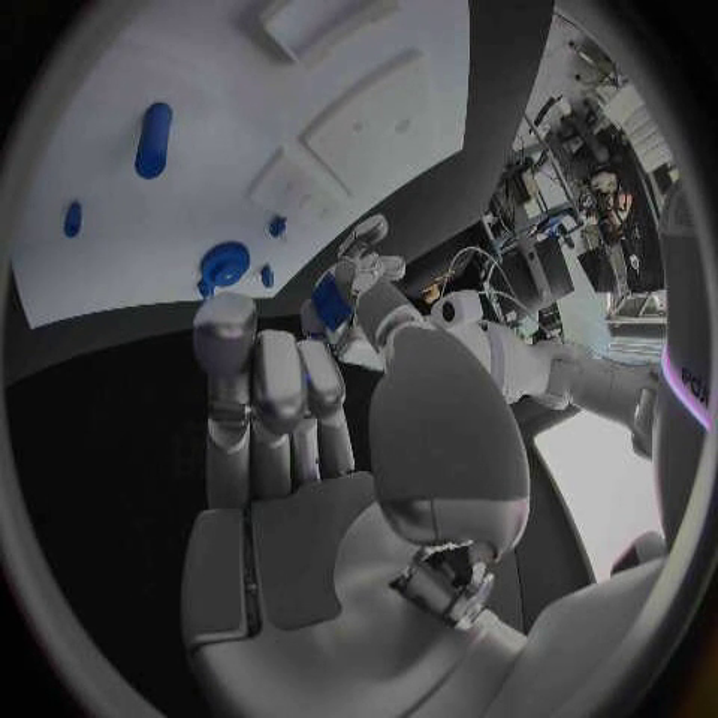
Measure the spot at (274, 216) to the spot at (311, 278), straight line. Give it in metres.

Estimated: 0.231 metres.

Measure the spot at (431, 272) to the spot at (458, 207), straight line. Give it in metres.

Estimated: 1.239 metres.

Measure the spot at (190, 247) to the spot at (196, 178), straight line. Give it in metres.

Estimated: 0.075 metres.

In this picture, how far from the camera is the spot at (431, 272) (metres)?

It's 1.535 metres away.

